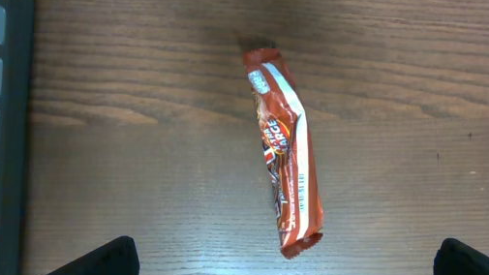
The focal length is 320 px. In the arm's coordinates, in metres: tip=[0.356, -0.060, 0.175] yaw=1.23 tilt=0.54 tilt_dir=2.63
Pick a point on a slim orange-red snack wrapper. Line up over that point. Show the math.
Slim orange-red snack wrapper: at (280, 112)
Spot straight below the gripper: (261, 198)
Gap right in the picture ≈ 0.013 m
Gap up in the picture ≈ 0.071 m
Picture right, in the arm's axes = (cos(yaw), sin(yaw)) = (cos(1.23), sin(1.23)) = (0.334, 0.942)
Picture up, in the arm's axes = (-sin(yaw), cos(yaw)) = (-0.942, 0.334)
Move = gap right · picture right + gap up · picture up = 0.013 · (0.334, 0.942) + 0.071 · (-0.942, 0.334) = (-0.063, 0.036) m
New position = tip + move = (0.356, -0.060) + (-0.063, 0.036) = (0.293, -0.024) m
Distance to move = √((-0.063)² + 0.036²) = 0.073 m
Lined up to begin with (within 0.02 m)? 0.073 ≥ 0.02, so no
